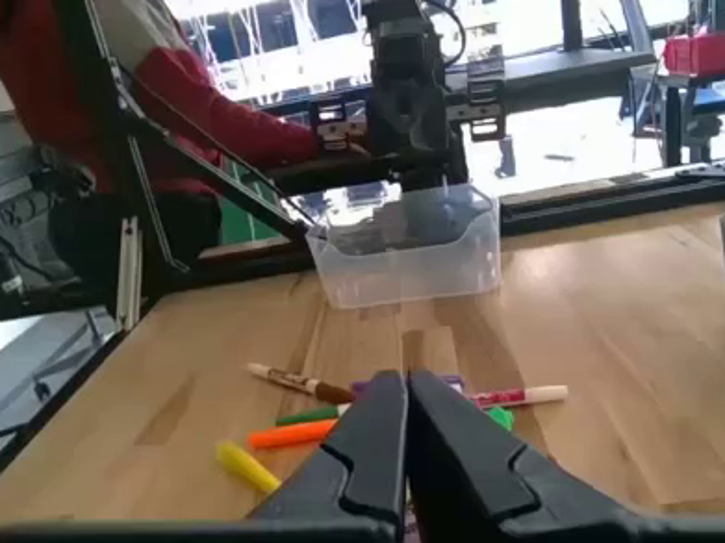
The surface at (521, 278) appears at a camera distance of 61.7 cm.
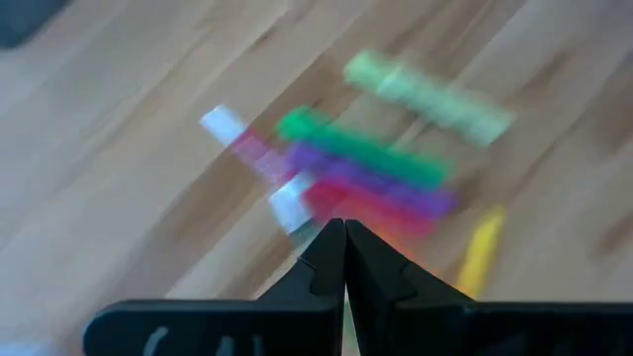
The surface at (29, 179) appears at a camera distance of 22.5 cm.
